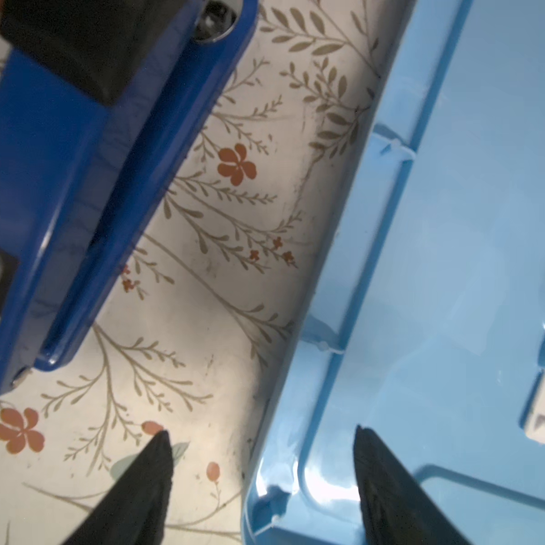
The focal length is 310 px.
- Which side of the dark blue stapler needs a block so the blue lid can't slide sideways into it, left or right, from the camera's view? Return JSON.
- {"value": "right"}
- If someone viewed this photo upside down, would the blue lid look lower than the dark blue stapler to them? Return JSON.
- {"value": "no"}
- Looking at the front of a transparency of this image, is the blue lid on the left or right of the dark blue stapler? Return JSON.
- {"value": "right"}
